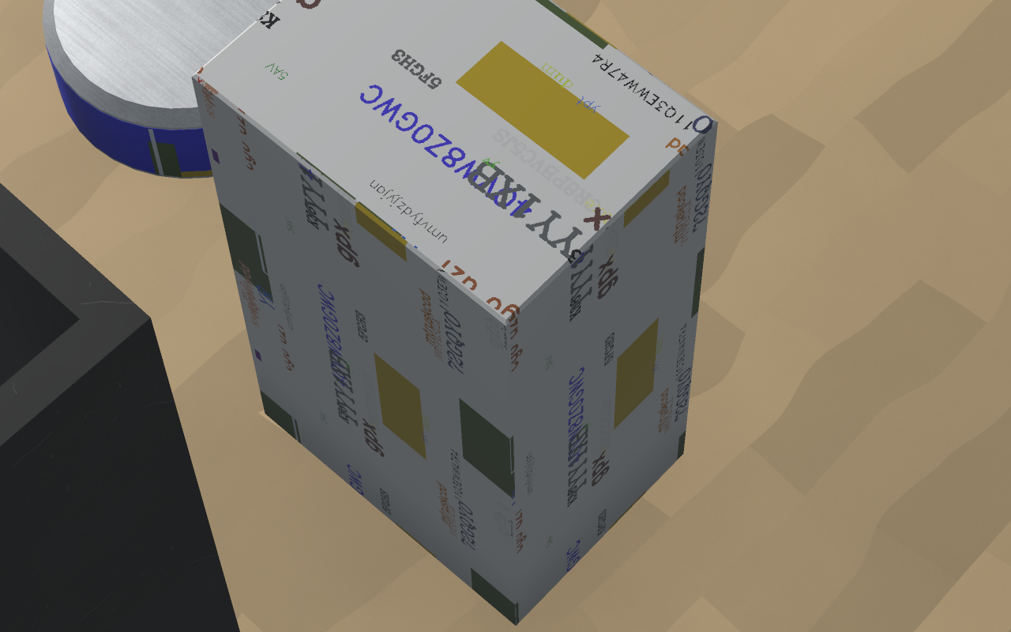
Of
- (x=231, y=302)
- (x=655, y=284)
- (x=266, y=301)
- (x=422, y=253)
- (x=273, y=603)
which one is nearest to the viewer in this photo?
(x=422, y=253)

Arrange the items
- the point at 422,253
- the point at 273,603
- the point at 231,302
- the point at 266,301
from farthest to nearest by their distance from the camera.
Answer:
the point at 231,302, the point at 273,603, the point at 266,301, the point at 422,253

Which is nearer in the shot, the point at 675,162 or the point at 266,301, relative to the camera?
the point at 675,162

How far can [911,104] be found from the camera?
75.7 cm

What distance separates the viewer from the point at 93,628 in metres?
0.543

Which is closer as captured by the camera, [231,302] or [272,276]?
[272,276]

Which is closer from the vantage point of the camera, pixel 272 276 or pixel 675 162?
pixel 675 162

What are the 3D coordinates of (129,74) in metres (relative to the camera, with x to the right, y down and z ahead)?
(-0.108, -0.069, 0.724)

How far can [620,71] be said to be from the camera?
0.562 m

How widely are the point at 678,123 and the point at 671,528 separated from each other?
169 mm

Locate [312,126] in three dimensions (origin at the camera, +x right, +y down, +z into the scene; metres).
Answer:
(-0.043, -0.042, 0.556)

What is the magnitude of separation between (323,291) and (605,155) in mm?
87

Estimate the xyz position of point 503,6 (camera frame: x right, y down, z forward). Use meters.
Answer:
(0.000, -0.070, 0.571)

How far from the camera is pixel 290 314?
63.1 cm

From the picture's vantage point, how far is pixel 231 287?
0.730 metres

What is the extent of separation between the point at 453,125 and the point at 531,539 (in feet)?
0.429

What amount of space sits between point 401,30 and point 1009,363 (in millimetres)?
234

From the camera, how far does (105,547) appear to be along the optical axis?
522 mm

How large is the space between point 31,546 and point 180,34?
0.877 feet

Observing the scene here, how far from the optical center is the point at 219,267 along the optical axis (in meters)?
0.733

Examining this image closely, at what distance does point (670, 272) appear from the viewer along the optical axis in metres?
0.595

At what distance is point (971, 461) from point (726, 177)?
0.113 metres

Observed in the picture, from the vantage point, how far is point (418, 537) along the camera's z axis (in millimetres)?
685
